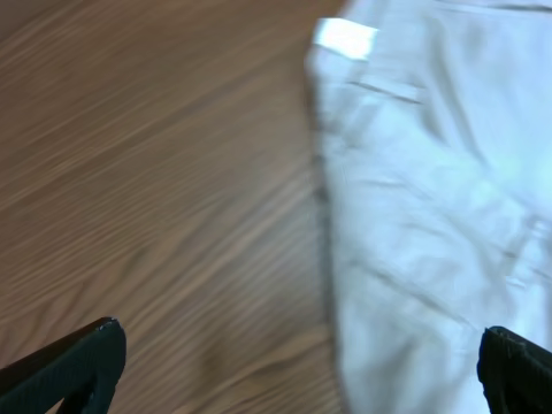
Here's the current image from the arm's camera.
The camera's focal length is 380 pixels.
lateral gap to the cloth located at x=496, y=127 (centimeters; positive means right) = +16
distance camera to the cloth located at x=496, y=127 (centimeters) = 31
